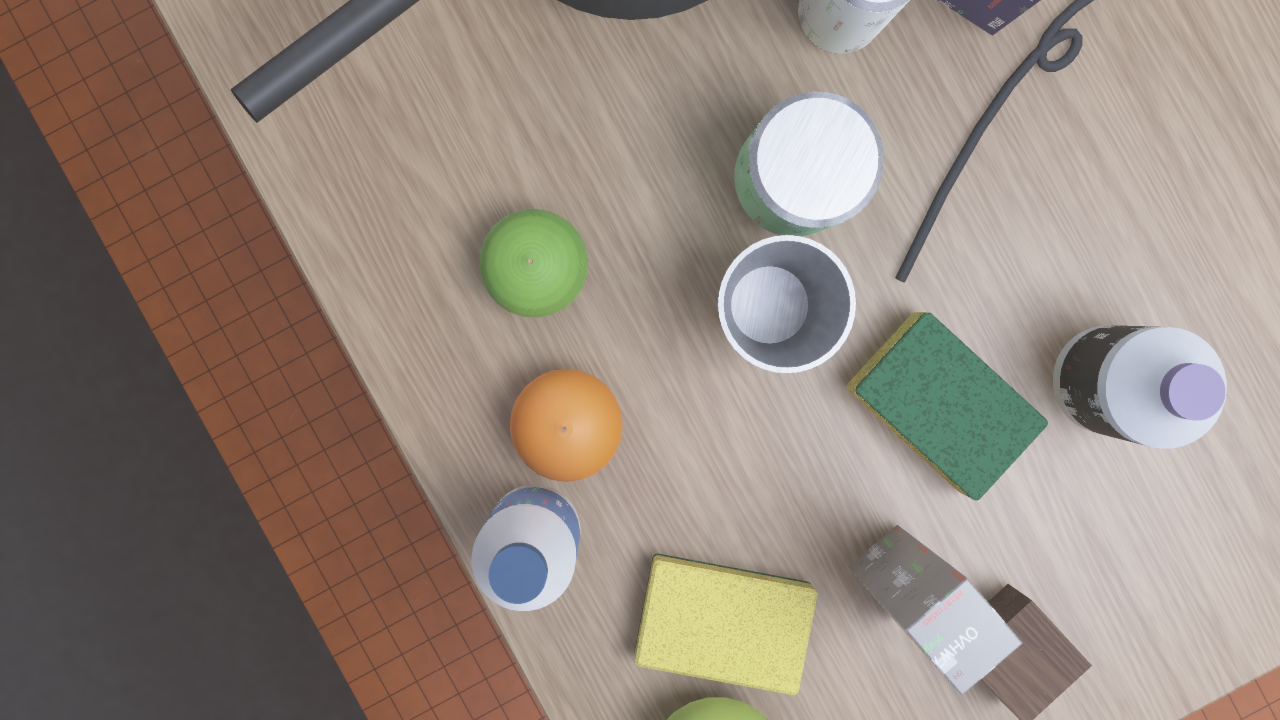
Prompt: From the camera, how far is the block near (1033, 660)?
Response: 864mm.

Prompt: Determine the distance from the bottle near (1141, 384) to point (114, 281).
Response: 1168mm.

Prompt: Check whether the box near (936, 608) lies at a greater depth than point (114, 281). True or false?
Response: False.

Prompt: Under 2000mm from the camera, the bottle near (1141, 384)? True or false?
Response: True.

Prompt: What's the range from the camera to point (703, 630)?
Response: 885mm.

